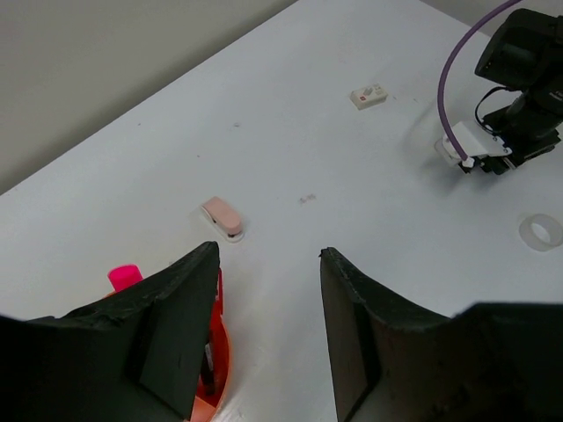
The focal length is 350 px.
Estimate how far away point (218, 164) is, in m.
0.51
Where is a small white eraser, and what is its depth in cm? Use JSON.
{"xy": [369, 94], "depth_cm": 57.9}
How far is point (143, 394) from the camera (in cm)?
7.4
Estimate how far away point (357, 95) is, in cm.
57.7
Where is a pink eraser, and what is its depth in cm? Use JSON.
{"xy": [222, 217], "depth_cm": 43.2}
